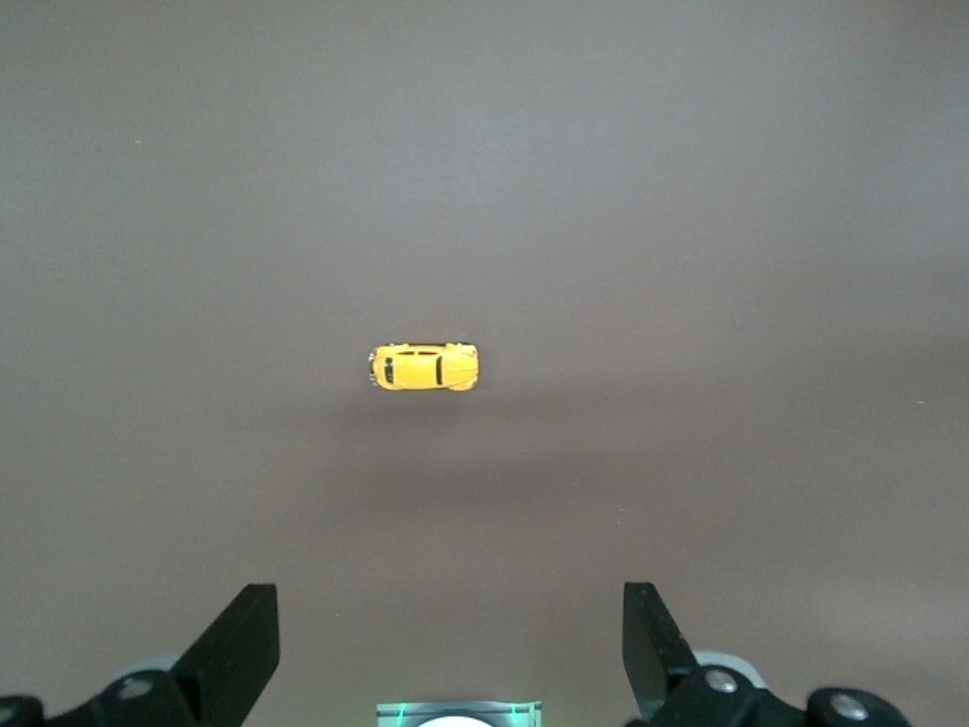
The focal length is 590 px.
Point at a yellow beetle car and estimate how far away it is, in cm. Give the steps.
Position in the image: (401, 367)
Edge pixels: (370, 366), (477, 366)
Apparent size = 477 - 370 = 107 px
Real size ≈ 10.8 cm
Distance = focal length · real size / apparent size = 590 · 10.8 / 107 = 59.6 cm
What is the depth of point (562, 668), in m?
0.683
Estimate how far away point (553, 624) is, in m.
0.672
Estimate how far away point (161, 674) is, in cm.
10.8
